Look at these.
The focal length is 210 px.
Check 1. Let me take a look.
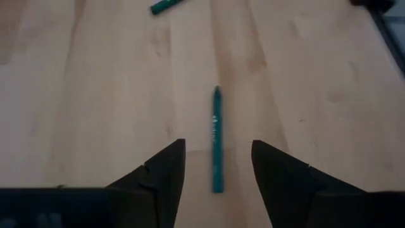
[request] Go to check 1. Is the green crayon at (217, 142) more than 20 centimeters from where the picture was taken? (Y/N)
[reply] N
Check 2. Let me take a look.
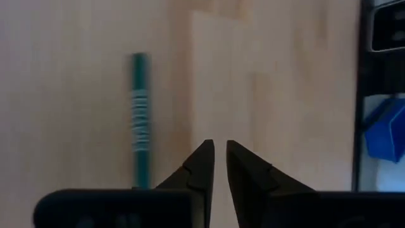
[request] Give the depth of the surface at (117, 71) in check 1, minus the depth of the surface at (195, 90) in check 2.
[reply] 5.0 centimeters
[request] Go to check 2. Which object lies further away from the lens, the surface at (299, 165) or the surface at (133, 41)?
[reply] the surface at (299, 165)
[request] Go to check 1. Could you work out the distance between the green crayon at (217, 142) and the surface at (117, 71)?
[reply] 11.1 centimeters
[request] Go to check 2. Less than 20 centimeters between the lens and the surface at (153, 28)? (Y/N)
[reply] Y
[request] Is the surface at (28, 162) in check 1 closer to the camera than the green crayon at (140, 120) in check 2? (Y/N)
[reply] N
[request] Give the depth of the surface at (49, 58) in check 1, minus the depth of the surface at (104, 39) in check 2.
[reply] 7.6 centimeters
